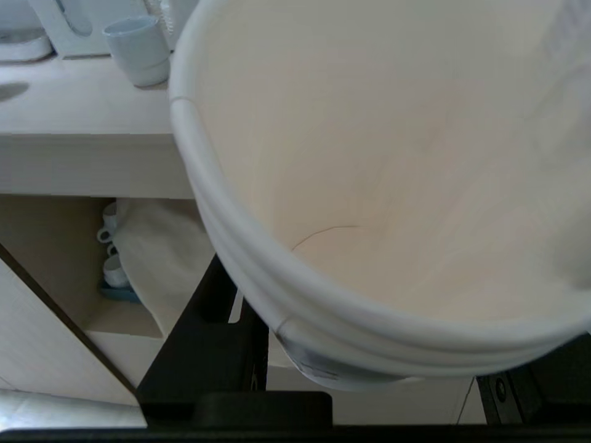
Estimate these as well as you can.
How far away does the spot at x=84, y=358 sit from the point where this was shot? About 38.5in
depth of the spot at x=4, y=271 About 29.6in
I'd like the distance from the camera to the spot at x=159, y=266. About 33.4in
